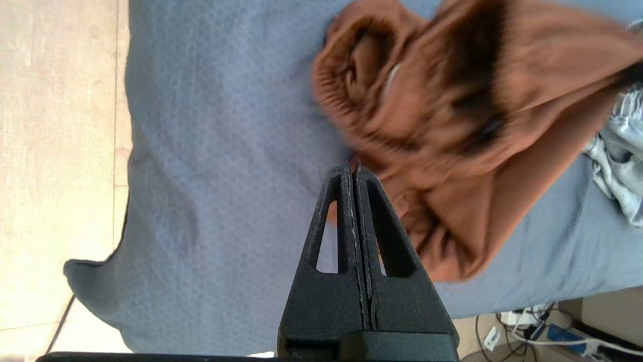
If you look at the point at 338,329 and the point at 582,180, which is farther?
the point at 582,180

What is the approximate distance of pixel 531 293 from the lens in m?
0.482

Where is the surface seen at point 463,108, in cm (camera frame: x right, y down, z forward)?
(9.6, -5.3, 22.1)

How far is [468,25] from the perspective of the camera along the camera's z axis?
205mm

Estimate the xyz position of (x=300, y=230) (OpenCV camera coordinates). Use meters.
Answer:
(-0.020, 0.038, 0.291)

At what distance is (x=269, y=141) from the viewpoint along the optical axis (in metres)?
0.270

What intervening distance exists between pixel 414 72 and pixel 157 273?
248 millimetres

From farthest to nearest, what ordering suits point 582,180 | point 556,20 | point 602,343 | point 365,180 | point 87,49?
1. point 602,343
2. point 87,49
3. point 582,180
4. point 556,20
5. point 365,180

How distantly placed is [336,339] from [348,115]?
0.181m

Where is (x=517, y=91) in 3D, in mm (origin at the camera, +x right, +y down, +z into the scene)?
(122, -60, 202)

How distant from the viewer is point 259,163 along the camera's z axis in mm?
269

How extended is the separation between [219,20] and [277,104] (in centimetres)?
7.6

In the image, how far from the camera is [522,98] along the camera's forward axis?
0.666 feet

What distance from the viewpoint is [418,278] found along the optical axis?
0.082 m

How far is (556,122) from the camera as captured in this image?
216 millimetres

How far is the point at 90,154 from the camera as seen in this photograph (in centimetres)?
70.5

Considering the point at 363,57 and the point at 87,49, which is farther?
the point at 87,49

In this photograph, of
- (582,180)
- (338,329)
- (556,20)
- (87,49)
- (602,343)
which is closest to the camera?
(338,329)

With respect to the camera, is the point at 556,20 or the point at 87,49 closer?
the point at 556,20

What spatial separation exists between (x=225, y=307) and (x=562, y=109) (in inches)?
11.50

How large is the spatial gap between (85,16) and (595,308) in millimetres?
1957

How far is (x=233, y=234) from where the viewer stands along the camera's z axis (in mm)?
270

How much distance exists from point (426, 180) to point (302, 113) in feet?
0.381
